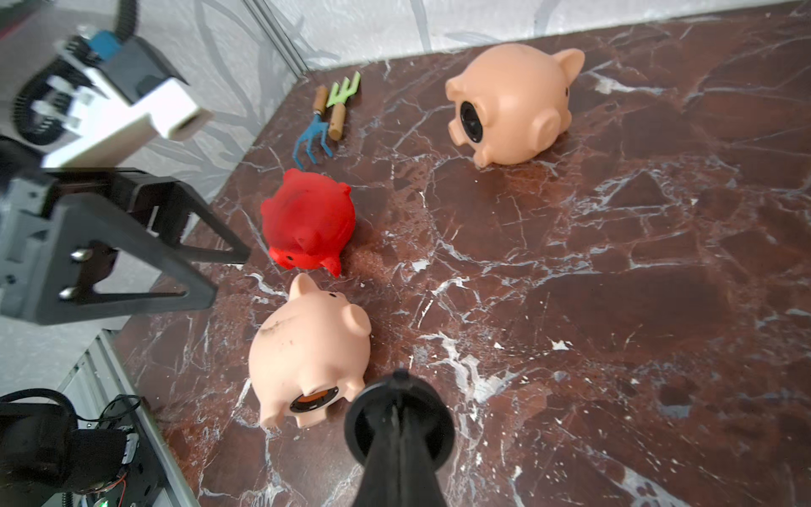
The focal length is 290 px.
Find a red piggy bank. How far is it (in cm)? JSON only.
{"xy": [308, 215], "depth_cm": 32.7}
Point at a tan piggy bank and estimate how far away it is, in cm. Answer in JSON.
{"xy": [308, 358], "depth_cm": 23.6}
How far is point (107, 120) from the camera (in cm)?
17.1
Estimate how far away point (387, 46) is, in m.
0.591
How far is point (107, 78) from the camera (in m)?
0.167
